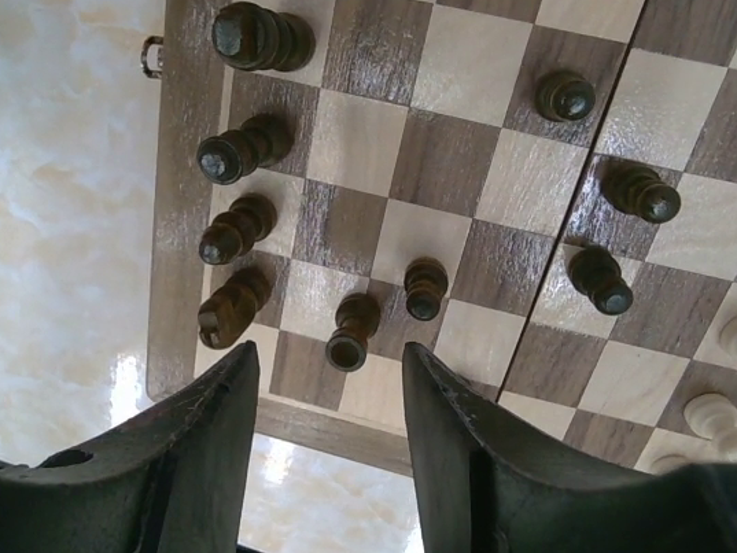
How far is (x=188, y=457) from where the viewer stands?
0.248 ft

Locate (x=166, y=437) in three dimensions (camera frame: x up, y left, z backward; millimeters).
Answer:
(-25, 31, -81)

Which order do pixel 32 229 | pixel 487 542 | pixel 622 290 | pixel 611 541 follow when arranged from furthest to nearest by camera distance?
pixel 32 229
pixel 622 290
pixel 487 542
pixel 611 541

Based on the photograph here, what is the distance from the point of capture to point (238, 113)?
182 mm

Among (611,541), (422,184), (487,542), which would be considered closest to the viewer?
(611,541)

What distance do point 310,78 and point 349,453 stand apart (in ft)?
0.494

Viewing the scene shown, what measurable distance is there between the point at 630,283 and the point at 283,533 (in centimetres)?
21.7

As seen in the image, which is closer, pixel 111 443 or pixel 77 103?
pixel 111 443

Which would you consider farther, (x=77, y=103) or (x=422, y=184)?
(x=77, y=103)

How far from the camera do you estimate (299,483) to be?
272mm

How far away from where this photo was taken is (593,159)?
0.565 feet

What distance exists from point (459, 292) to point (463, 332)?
0.053 ft

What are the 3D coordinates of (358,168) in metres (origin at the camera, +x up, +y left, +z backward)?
(0.037, 0.003, -0.183)

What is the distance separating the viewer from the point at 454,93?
0.560ft

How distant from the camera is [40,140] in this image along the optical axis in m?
0.221

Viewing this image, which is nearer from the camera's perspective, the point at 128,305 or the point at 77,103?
the point at 77,103

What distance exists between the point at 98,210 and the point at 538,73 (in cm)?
18.5

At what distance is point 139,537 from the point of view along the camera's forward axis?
57mm

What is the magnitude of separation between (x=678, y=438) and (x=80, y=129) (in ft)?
0.874

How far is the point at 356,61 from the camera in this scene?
171mm

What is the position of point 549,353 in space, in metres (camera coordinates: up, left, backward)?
(-0.028, -0.066, -0.199)

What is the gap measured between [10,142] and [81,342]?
98 millimetres

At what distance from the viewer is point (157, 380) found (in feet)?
0.752
